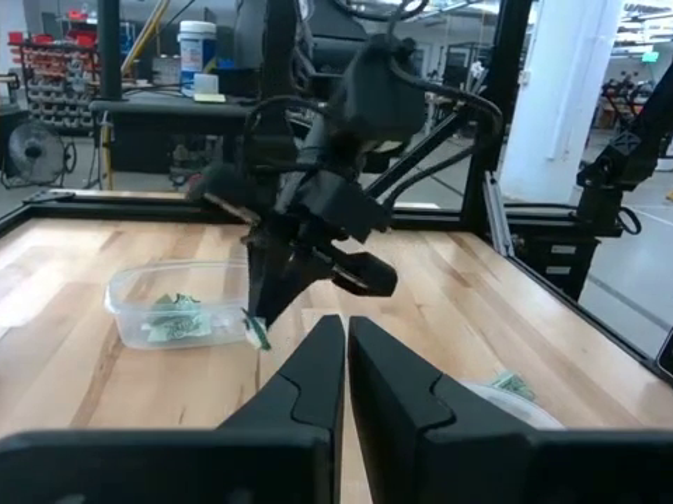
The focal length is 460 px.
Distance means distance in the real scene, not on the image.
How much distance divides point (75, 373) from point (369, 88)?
29.6cm

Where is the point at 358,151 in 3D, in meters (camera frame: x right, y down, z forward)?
(0.015, -0.074, 0.336)

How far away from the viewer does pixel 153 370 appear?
0.336 metres

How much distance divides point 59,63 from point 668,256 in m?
4.212

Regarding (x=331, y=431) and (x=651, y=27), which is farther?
(x=651, y=27)

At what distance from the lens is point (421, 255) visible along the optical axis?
2.087 ft

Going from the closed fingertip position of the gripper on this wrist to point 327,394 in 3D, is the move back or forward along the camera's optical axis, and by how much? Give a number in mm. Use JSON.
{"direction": "back", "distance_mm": 43}

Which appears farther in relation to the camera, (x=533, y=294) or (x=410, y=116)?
(x=533, y=294)

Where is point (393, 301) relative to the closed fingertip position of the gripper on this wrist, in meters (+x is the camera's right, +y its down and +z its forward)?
(0.059, 0.035, 0.393)

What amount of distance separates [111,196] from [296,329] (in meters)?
0.455

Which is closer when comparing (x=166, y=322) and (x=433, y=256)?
(x=166, y=322)

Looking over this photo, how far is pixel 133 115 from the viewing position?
958 mm

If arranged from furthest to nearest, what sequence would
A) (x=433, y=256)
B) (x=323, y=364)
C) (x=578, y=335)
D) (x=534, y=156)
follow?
(x=534, y=156) > (x=433, y=256) > (x=578, y=335) > (x=323, y=364)

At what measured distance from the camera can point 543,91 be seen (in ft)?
10.423

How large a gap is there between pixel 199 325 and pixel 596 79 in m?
3.449

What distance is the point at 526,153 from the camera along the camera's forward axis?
10.988 feet

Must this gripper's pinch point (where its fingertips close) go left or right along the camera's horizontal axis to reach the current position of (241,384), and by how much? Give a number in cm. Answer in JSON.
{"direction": "left", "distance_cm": 7.4}

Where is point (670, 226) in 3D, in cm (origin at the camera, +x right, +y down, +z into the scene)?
(225.2, -17.4, 320.3)

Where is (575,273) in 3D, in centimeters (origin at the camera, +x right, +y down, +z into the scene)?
(43.9, 4.0, 86.4)

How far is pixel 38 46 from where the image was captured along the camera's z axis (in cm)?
312.9

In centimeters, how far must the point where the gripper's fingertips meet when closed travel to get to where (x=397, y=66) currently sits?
24.9

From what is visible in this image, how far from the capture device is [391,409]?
0.070 metres

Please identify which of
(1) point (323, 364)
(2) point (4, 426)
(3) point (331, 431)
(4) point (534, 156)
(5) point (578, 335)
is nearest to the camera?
(3) point (331, 431)

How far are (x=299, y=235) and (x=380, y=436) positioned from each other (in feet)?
0.926

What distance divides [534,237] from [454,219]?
156 mm

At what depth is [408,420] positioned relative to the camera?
0.063 metres

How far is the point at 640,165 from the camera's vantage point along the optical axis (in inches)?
31.26
